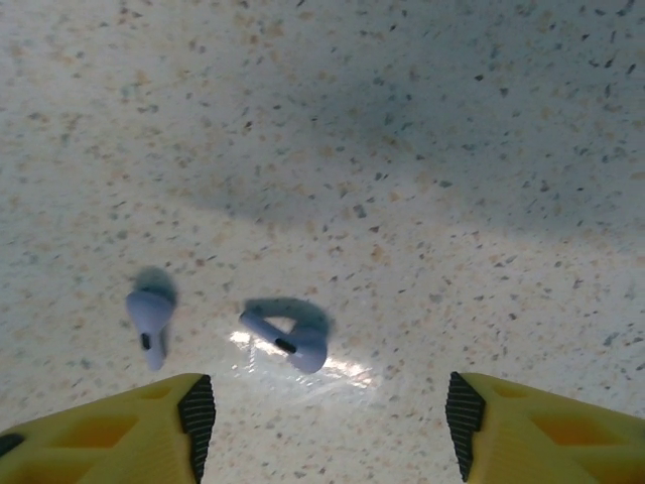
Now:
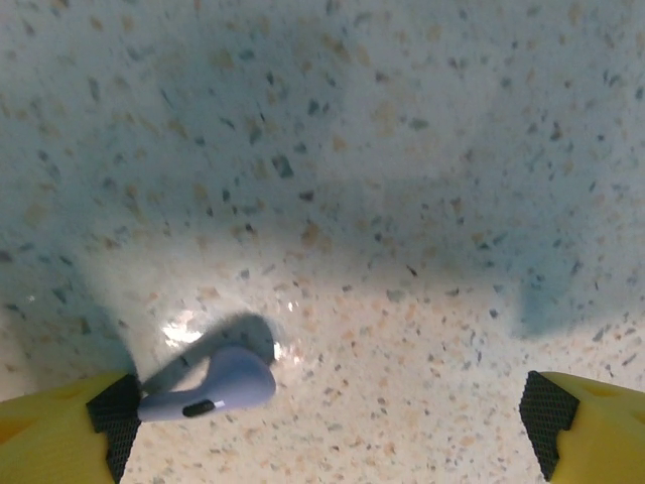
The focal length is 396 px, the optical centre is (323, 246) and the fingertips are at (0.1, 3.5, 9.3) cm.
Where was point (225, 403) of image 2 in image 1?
[300, 357]
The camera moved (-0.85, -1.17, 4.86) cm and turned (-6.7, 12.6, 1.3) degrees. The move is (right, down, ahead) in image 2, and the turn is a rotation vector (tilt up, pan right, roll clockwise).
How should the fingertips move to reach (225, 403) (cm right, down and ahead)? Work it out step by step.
Same point in image 1: (300, 357)
Lens distortion: small
With the camera's turn undone = (300, 357) rotated by (6.7, -12.6, -1.3) degrees = (214, 313)
Shift in y = 313 - 403 = -90 px
Pixels from centre = 313 - 246 = 67 px
Depth = (focal length * move down - pixels from centre * move ahead) / shift = (396 * (-1.17) - 67 * 4.86) / (-90) = (-463.32 - 325.62) / (-90) = -788.94 / (-90) = 8.8 cm
Right of the camera = (x - centre x) * depth / focal length = (225 - 323) * 8.8 / 396 = -2.2 cm
Down from the camera = (y - centre y) * depth / focal length = (403 - 246) * 8.8 / 396 = 3.5 cm
From the fingertips = (right, down, depth) - fingertips = (-2.2, 3.5, 8.8) - (0.1, 3.5, 9.3) = (-2.3, 0.0, -0.5) cm
Between the fingers? maybe
